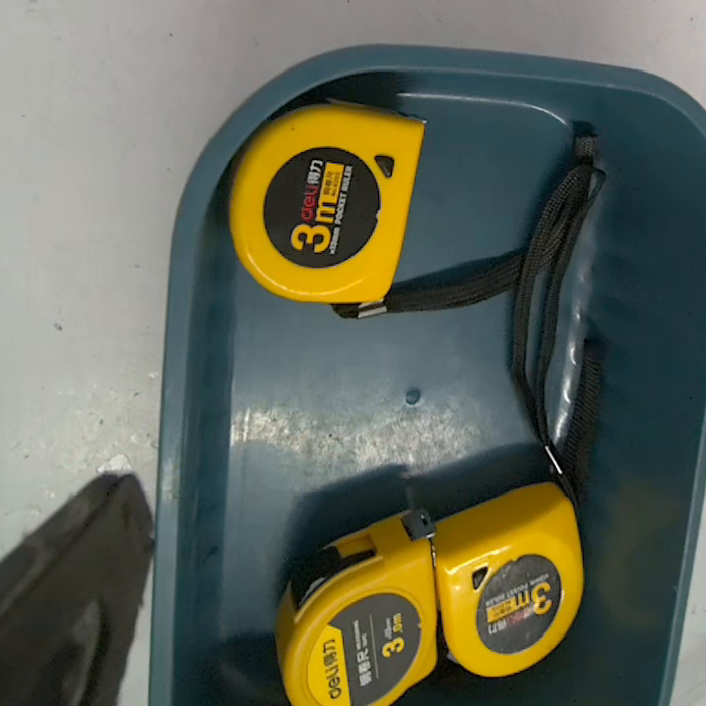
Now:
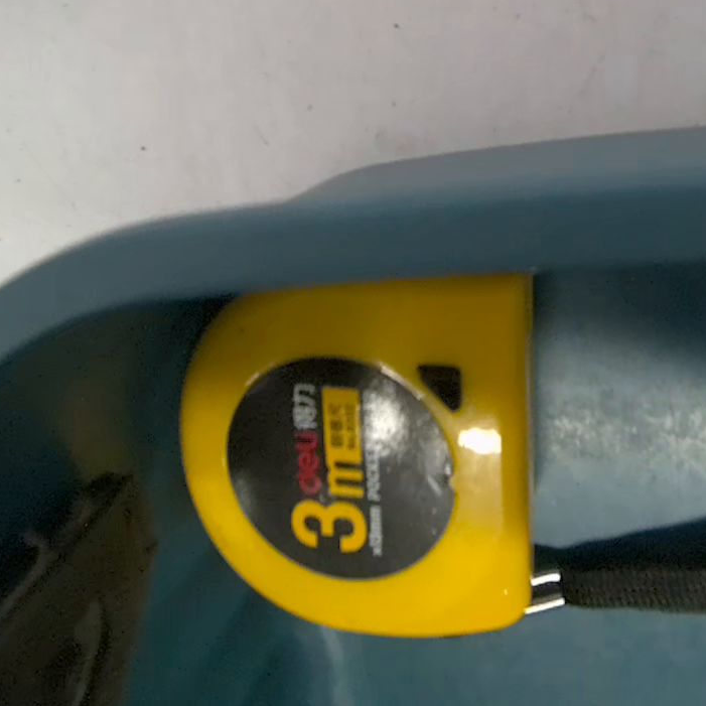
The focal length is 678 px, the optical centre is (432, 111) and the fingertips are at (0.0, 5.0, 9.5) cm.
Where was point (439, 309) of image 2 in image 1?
[390, 130]
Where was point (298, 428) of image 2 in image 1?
[308, 183]
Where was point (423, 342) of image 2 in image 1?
[380, 145]
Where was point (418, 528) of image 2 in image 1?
[355, 239]
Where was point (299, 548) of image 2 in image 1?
[291, 249]
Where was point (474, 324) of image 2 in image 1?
[404, 139]
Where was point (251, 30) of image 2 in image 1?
out of view
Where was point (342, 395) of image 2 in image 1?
[336, 167]
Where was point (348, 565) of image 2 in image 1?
[314, 259]
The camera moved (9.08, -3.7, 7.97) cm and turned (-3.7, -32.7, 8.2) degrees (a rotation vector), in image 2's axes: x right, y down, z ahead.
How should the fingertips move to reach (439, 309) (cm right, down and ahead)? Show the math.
Same point in image 1: (390, 130)
Lens distortion: small
Without the rotation = (390, 130) rotated by (3.7, 32.7, -8.2) degrees = (809, 60)
Disparity in x = 809 − 439 = 370 px
Pixels from centre = 809 − 432 = 377 px
Depth = (focal length × move right − pixels from centre × move ahead) / disparity = (678 × 9.08 − 377 × 7.97) / 370 = (6156.24 − 3004.69) / 370 = 3151.55 / 370 = 8.5 cm
Right of the camera ≈ 0.1 cm
Down from the camera ≈ 2.3 cm
Offset = (right, down, depth) − fingertips = (0.1, 2.3, 8.5) − (0.0, 5.0, 9.5) = (0.1, -2.7, -1.0) cm
If I closed now, would that point be between the fingertips? no
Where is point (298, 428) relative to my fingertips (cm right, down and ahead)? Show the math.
Same point in image 1: (308, 183)
Lens distortion: small
Without the rotation = (308, 183) rotated by (3.7, 32.7, -8.2) degrees = (718, 130)
Disparity in x = 718 − 298 = 420 px
Pixels from centre = 718 − 432 = 286 px
Depth = (focal length × move right − pixels from centre × move ahead) / disparity = (678 × 9.08 − 286 × 7.97) / 420 = (6156.24 − 2279.42) / 420 = 3876.82 / 420 = 9.2 cm
Right of the camera ≈ -1.8 cm
Down from the camera ≈ 4.1 cm
Offset = (right, down, depth) − fingertips = (-1.8, 4.1, 9.2) − (0.0, 5.0, 9.5) = (-1.8, -0.9, -0.3) cm
If I closed now, would that point be between the fingertips? maybe
